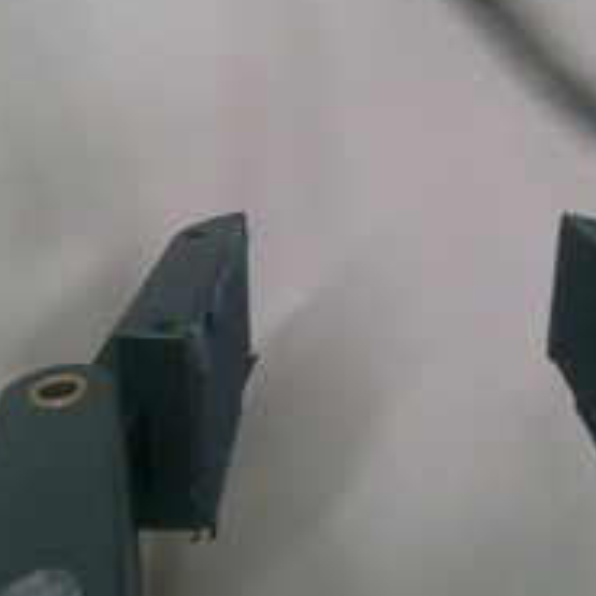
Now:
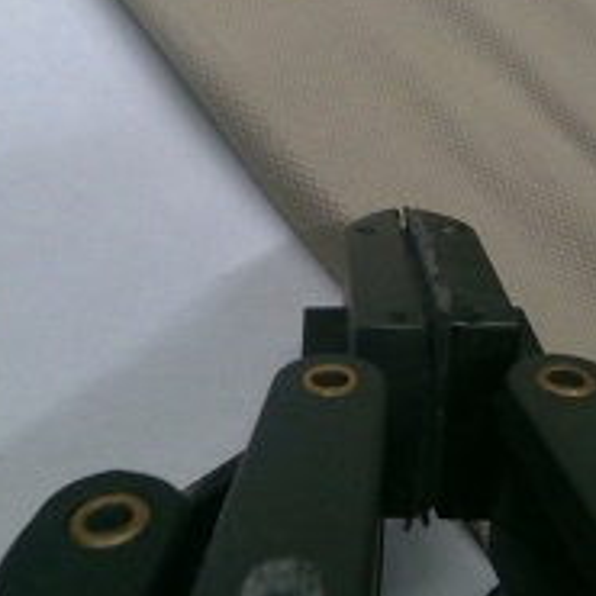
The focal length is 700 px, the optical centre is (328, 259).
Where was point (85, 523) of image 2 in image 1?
on the gripper
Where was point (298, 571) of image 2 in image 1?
on the gripper
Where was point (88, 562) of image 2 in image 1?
on the gripper
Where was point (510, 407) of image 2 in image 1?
on the gripper
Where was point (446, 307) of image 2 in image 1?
on the gripper
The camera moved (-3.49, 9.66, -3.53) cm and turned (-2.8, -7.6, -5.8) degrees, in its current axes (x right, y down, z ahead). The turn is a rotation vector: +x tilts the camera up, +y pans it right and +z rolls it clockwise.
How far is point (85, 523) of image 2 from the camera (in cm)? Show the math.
In image 1: it moves with the camera, so can't triangulate
Depth ≈ 6.0 cm
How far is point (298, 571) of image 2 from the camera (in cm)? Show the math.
In image 1: it moves with the camera, so can't triangulate
Depth ≈ 5.2 cm
